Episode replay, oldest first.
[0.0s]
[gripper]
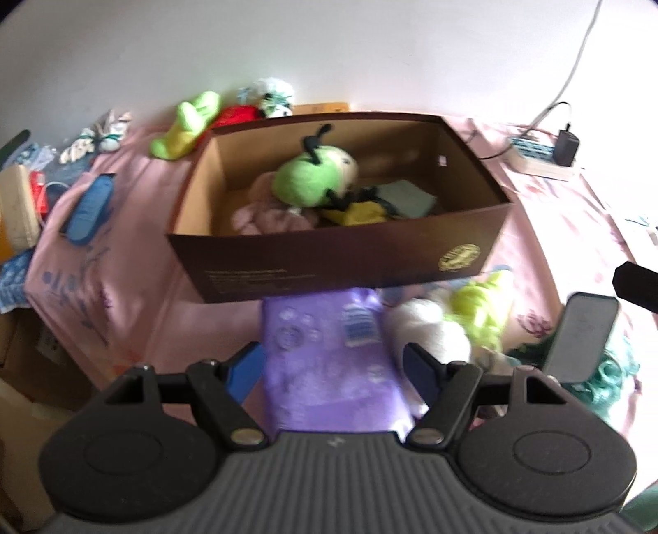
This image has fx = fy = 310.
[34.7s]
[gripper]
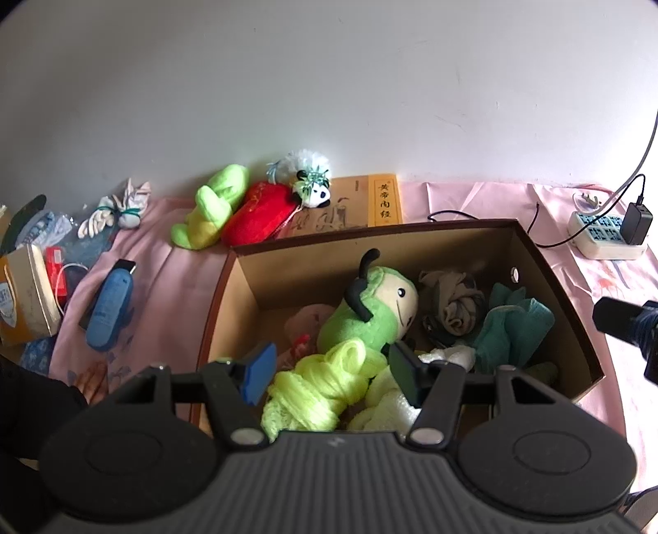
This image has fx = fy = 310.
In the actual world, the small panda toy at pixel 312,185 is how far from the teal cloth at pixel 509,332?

approximately 14.7 inches

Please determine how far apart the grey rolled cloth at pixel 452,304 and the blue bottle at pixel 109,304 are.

approximately 19.3 inches

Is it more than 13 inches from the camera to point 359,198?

yes

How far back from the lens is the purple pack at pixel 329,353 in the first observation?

approximately 8.4 inches

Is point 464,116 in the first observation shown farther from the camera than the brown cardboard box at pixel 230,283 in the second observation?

yes

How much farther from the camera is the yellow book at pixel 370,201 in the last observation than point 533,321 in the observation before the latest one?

8.2 inches

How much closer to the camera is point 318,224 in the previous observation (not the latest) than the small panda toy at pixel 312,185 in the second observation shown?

5.1 inches

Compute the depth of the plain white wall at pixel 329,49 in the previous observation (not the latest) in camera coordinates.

approximately 19.4 inches

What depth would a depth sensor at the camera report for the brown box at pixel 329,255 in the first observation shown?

approximately 9.7 inches

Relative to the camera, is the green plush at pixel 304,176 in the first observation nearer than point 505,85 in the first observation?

yes

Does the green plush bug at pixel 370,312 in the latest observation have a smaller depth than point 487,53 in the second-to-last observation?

yes

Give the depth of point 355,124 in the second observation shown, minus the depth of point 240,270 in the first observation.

9.0 inches

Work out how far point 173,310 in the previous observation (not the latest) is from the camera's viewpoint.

approximately 11.7 inches

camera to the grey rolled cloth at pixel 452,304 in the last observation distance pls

approximately 11.4 inches

